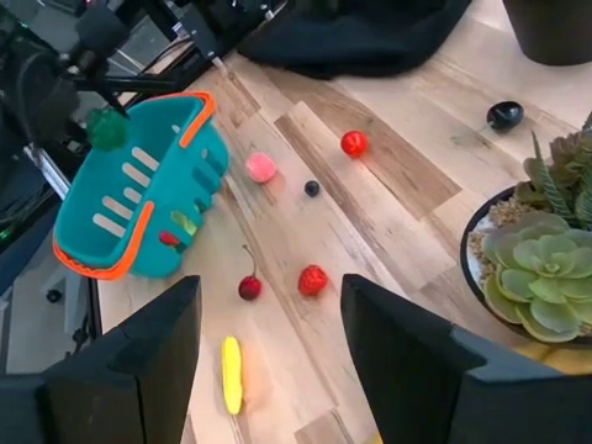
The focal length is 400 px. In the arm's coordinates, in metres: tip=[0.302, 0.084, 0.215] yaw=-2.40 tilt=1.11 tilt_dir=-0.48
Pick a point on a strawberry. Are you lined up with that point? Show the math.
Strawberry: at (313, 279)
Where the gripper would land if lowered straight down: (451, 421)
Error right in the picture ≈ -0.072 m
Error up in the picture ≈ 0.118 m
Picture right, in the arm's axes = (cos(yaw), sin(yaw)) = (cos(-2.40), sin(-2.40)) = (-0.737, -0.675)
Picture up, in the arm's axes = (-sin(yaw), cos(yaw)) = (0.675, -0.737)
Move = error right * picture right + error up * picture up = -0.072 * (-0.737, -0.675) + 0.118 * (0.675, -0.737) = (0.133, -0.038) m
Goal = tip + move = (0.302, 0.084) + (0.133, -0.038) = (0.435, 0.046) m
Distance to move = sqrt(0.133^2 + (-0.038)^2) = 0.138 m
Lined up (within 0.02 m)? 0.138 >= 0.02, so no
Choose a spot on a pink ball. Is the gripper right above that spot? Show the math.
Pink ball: at (262, 168)
Where the gripper would land if lowered straight down: (451, 421)
Error right in the picture ≈ -0.113 m
Error up in the picture ≈ 0.265 m
Picture right, in the arm's axes = (cos(yaw), sin(yaw)) = (cos(-2.40), sin(-2.40)) = (-0.737, -0.675)
Picture up, in the arm's axes = (-sin(yaw), cos(yaw)) = (0.675, -0.737)
Move = error right * picture right + error up * picture up = -0.113 * (-0.737, -0.675) + 0.265 * (0.675, -0.737) = (0.262, -0.119) m
Goal = tip + move = (0.302, 0.084) + (0.262, -0.119) = (0.564, -0.035) m
Distance to move = sqrt(0.262^2 + (-0.119)^2) = 0.288 m
Lined up (within 0.02 m)? 0.288 >= 0.02, so no
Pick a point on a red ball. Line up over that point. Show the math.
Red ball: at (355, 139)
Where the gripper would land if lowered straight down: (451, 421)
Error right in the picture ≈ -0.008 m
Error up in the picture ≈ 0.250 m
Picture right, in the arm's axes = (cos(yaw), sin(yaw)) = (cos(-2.40), sin(-2.40)) = (-0.737, -0.675)
Picture up, in the arm's axes = (-sin(yaw), cos(yaw)) = (0.675, -0.737)
Move = error right * picture right + error up * picture up = -0.008 * (-0.737, -0.675) + 0.250 * (0.675, -0.737) = (0.175, -0.179) m
Goal = tip + move = (0.302, 0.084) + (0.175, -0.179) = (0.477, -0.095) m
Distance to move = sqrt(0.175^2 + (-0.179)^2) = 0.250 m
Lined up before the move (within 0.02 m)? 0.250 >= 0.02, so no
